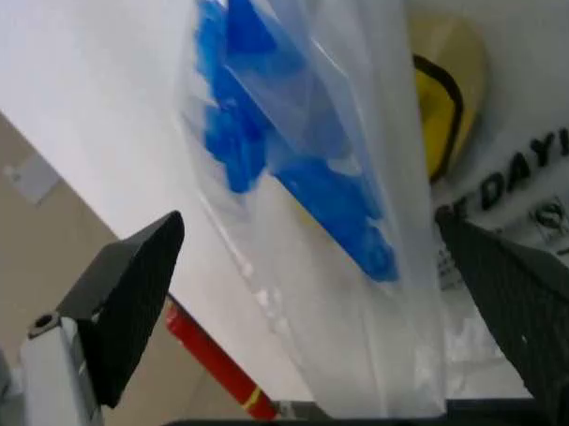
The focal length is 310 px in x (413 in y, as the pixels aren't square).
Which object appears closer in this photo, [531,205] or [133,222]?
[531,205]

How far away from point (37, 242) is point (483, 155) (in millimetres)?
2266

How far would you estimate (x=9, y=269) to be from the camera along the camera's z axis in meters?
1.699

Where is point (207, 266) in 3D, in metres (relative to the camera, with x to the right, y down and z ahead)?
(-0.164, 0.085, 0.646)

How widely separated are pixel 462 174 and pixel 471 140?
0.063 feet

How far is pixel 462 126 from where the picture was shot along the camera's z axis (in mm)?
208

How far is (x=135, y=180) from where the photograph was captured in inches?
23.97

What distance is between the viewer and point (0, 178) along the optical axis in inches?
69.54

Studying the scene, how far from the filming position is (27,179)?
5.996 ft

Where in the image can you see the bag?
(375, 269)

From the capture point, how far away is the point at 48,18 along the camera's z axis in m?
0.460

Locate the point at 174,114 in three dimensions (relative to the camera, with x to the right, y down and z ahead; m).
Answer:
(-0.160, -0.108, 0.441)

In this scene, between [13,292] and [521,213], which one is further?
[13,292]

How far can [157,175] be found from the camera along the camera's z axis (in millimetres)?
559

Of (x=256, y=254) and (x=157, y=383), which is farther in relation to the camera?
(x=157, y=383)

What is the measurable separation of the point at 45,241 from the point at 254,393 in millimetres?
1642

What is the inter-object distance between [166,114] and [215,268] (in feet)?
0.889

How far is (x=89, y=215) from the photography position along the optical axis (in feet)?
6.348
